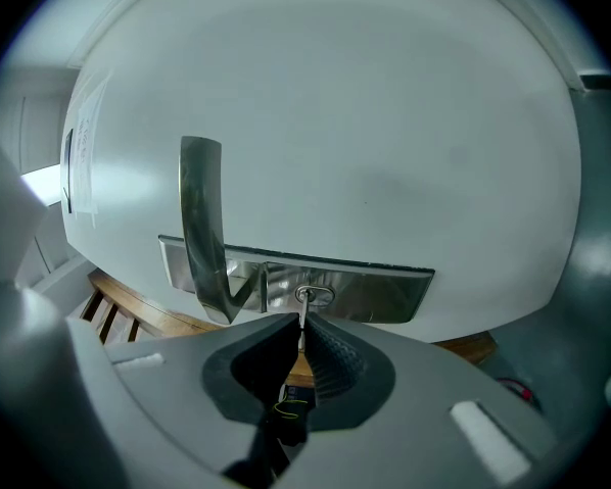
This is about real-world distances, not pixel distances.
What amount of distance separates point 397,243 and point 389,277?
42mm

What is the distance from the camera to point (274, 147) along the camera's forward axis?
5.62 inches

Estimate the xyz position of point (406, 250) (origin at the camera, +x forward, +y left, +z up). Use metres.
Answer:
(0.170, -0.123, -0.008)

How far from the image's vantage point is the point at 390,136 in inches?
5.00

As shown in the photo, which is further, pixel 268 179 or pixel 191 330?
pixel 191 330

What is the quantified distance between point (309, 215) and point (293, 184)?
0.124 feet

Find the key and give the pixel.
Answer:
[302, 319]

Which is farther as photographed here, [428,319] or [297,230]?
[428,319]

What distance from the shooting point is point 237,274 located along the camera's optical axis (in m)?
0.179

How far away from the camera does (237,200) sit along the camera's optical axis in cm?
16.7

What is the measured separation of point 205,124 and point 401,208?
24.6 cm

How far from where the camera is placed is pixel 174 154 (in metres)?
0.149

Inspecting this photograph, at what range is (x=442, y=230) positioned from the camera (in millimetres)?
156

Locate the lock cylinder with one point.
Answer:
(316, 294)

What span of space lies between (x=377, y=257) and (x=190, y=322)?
0.666 meters

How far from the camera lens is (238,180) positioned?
0.158m

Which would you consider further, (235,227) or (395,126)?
(235,227)

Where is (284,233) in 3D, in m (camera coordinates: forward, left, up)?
(0.176, 0.024, 0.013)

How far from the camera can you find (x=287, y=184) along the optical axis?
156 millimetres
